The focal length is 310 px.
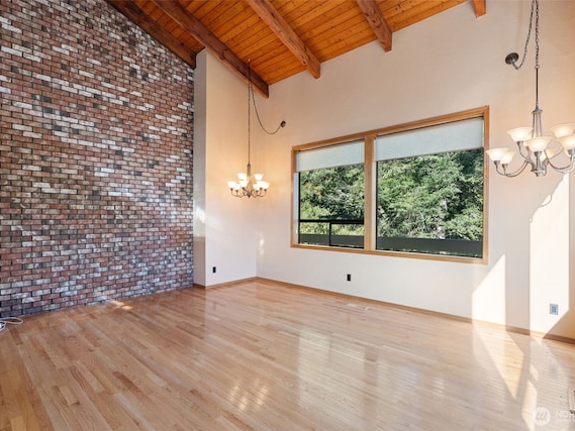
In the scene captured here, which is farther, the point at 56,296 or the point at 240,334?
the point at 56,296

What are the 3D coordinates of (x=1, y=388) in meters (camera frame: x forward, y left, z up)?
(2.40, 2.14, -1.30)

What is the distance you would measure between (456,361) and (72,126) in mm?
5483

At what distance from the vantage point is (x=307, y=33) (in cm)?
482

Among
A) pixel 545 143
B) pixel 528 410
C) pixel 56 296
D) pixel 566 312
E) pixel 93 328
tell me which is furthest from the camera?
pixel 56 296

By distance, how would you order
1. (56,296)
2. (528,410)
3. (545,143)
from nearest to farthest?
(528,410)
(545,143)
(56,296)

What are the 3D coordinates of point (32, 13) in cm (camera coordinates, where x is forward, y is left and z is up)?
(415, 331, 263)

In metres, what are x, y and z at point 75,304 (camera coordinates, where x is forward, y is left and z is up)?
(4.47, 2.99, -1.26)

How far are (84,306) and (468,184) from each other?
18.1 feet

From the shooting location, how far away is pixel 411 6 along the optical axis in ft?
13.0

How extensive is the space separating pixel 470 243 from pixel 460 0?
303 cm

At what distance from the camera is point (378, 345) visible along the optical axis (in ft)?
9.99

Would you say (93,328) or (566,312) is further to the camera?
(93,328)

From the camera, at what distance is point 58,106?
432cm

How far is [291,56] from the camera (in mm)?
5323

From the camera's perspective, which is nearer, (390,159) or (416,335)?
(416,335)

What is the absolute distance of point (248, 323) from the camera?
3726mm

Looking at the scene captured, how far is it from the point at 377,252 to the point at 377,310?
83 centimetres

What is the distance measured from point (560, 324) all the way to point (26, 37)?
23.4 feet

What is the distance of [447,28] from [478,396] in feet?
13.6

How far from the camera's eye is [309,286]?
5362mm

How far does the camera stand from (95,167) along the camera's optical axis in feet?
15.2

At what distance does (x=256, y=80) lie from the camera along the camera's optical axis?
599cm
